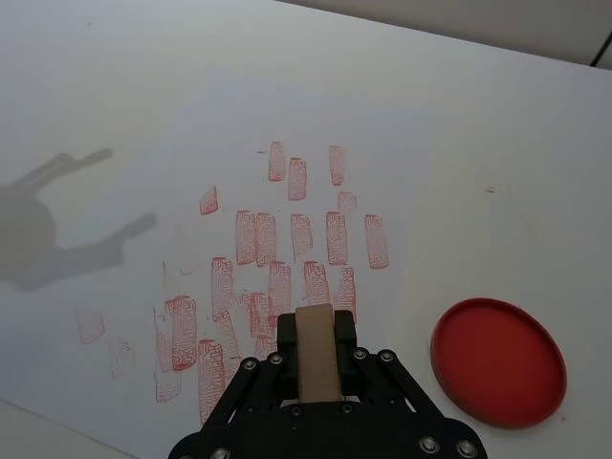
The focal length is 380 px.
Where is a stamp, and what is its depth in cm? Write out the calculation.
Position in the image: (316, 367)
Edge pixels: (297, 354), (336, 352)
Span in pixels = √((336 - 297)² + (354 - 352)²) = 39 px
Actual span ≈ 1.6 cm
Distance from the camera = focal length × actual span / span in pixels = 380 × 1.6 / 39 = 15.6 cm
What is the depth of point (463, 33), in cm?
40.8
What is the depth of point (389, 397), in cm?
12.4
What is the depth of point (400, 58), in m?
0.326
